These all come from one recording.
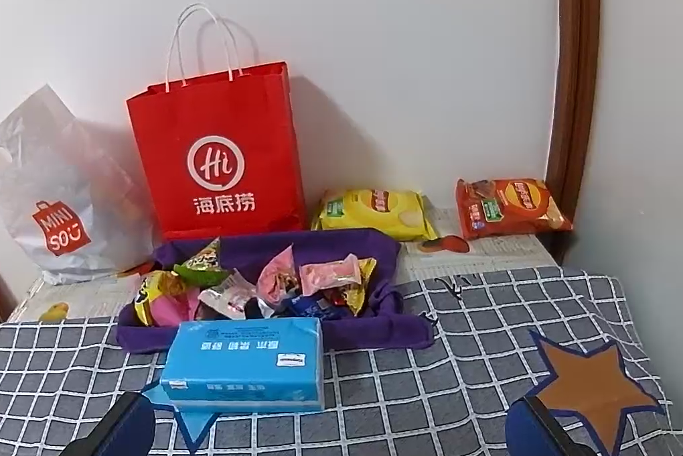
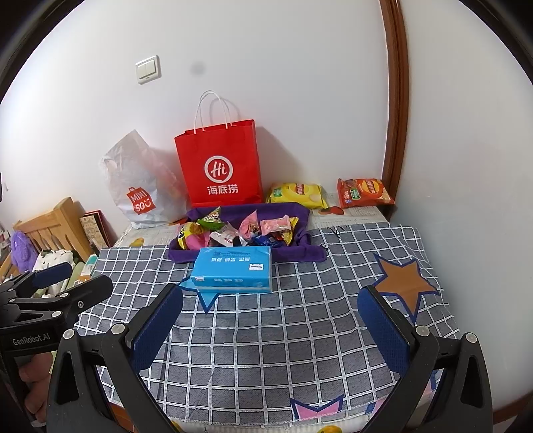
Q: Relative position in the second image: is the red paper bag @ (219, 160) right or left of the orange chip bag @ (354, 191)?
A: left
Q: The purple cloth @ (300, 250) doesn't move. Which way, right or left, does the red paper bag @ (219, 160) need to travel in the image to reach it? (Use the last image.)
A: right
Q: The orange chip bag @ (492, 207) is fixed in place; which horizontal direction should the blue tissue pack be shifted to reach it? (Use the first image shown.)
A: right
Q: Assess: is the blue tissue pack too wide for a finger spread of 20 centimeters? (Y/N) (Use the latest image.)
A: N
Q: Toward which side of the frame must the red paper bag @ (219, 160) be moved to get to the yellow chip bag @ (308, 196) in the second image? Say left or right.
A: right
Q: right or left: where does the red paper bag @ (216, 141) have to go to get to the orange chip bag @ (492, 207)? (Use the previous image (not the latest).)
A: right
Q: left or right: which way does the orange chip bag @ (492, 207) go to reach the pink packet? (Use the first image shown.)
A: left
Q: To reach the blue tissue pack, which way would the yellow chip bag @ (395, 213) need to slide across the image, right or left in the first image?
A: left
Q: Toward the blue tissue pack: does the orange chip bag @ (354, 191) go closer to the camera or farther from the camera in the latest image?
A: closer
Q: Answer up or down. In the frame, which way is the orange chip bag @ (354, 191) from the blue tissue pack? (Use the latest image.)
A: up
